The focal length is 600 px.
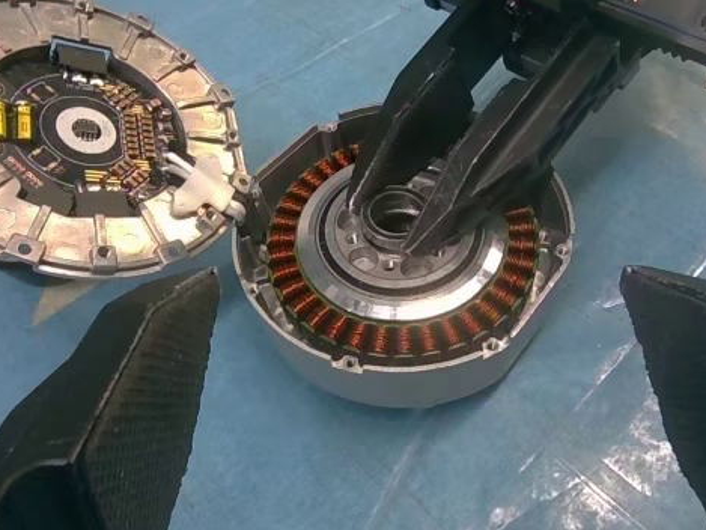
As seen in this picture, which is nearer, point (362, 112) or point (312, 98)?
point (362, 112)

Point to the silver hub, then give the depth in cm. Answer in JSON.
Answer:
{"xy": [390, 217], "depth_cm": 17.0}

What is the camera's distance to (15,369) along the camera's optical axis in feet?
0.648

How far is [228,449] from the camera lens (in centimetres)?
17.3

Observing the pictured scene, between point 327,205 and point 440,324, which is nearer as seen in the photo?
point 440,324

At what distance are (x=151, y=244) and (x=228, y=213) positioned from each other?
0.023 m

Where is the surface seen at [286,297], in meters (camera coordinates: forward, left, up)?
(0.165, 0.018, -0.009)

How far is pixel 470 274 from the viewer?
159mm

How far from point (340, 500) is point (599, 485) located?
6.8 centimetres

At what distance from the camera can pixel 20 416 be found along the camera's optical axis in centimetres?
6.6

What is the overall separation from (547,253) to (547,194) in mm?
17

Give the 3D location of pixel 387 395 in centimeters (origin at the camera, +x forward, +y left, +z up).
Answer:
(15.4, -0.9, -3.3)

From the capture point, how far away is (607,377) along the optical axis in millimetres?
173

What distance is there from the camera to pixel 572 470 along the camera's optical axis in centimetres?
16.0

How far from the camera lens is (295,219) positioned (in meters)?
0.178

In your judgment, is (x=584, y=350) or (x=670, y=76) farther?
(x=670, y=76)

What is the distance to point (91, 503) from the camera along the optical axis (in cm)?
6.2

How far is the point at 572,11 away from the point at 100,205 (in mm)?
136
